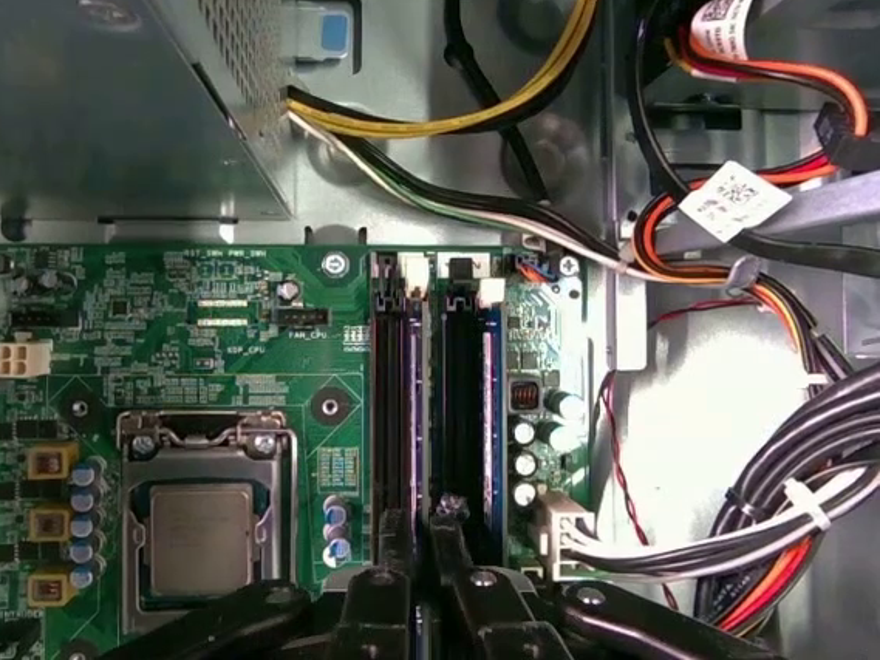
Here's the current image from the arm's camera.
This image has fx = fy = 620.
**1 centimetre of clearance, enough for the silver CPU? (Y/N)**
N.

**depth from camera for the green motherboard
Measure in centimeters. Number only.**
18.6

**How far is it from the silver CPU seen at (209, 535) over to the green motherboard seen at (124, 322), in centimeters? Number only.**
6.9

